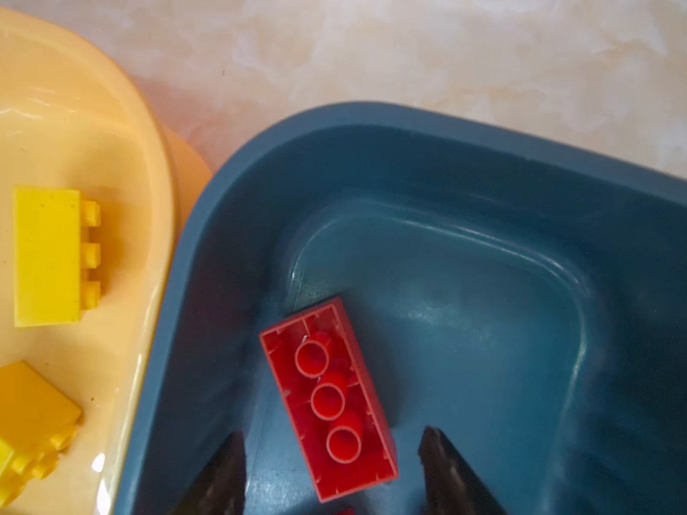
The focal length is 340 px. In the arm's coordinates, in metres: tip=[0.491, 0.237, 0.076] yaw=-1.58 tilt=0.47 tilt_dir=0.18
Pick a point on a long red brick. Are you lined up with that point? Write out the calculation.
Long red brick: at (329, 400)
Where the gripper would land: (338, 399)
Gap right in the image ≈ -0.004 m
Gap up in the image ≈ -0.001 m
Image right, in the arm's axes = (cos(yaw), sin(yaw)) = (cos(-1.58), sin(-1.58)) = (-0.009, -1.000)
Image up, in the arm's axes = (-sin(yaw), cos(yaw)) = (1.000, -0.009)
Move = gap right × image right + gap up × image up = -0.004 × (-0.009, -1.000) + (-0.001) × (1.000, -0.009) = (-0.001, 0.004) m
New position = tip + move = (0.491, 0.237) + (-0.001, 0.004) = (0.490, 0.241) m
Length of the move = √((-0.001)² + 0.004²) = 0.004 m
Lined up (within 0.02 m)? 0.004 < 0.02, so yes
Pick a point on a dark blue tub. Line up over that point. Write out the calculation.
Dark blue tub: at (629, 219)
Where the gripper would land: (338, 399)
Gap right in the image ≈ 0.078 m
Gap up in the image ≈ 0.060 m
Image right, in the arm's axes = (cos(yaw), sin(yaw)) = (cos(-1.58), sin(-1.58)) = (-0.009, -1.000)
Image up, in the arm's axes = (-sin(yaw), cos(yaw)) = (1.000, -0.009)
Move = gap right × image right + gap up × image up = 0.078 × (-0.009, -1.000) + 0.060 × (1.000, -0.009) = (0.059, -0.079) m
New position = tip + move = (0.491, 0.237) + (0.059, -0.079) = (0.550, 0.158) m
Length of the move = √(0.059² + (-0.079)²) = 0.099 m
Lined up already (within 0.02 m)? 0.099 ≥ 0.02, so no
